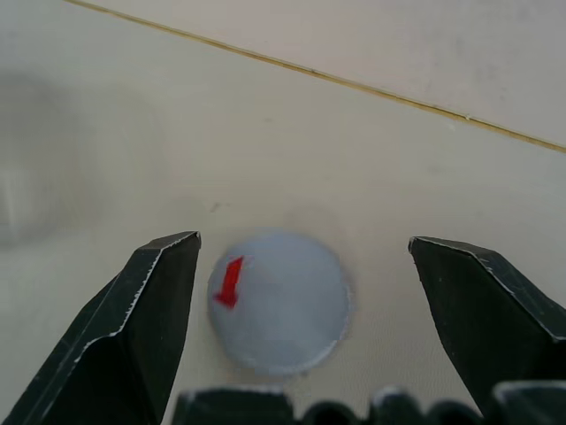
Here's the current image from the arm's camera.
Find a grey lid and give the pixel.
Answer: [281, 302]
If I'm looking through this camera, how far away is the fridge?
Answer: no fridge visible
